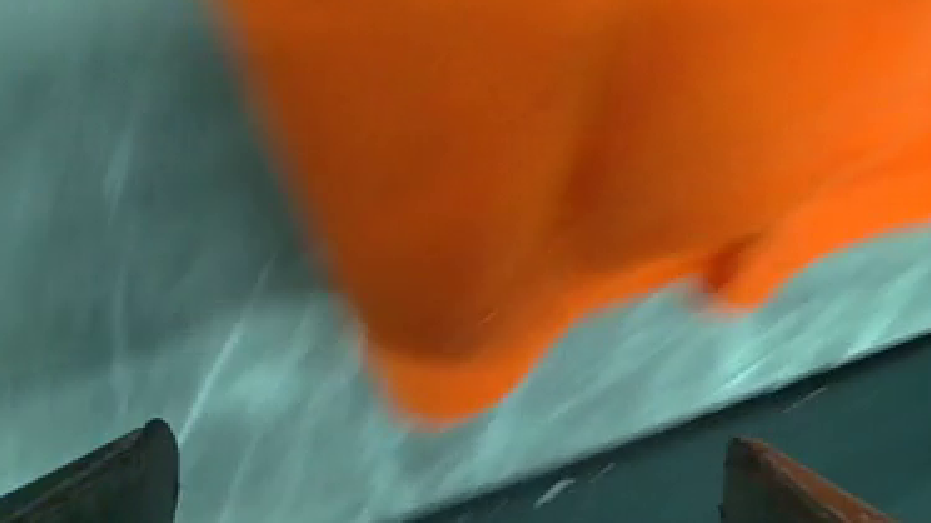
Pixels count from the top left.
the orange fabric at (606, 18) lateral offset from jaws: 2.4 cm right
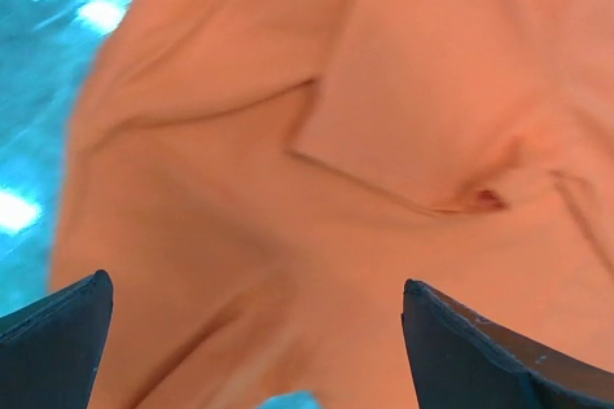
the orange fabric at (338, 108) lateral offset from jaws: 3.8 cm right
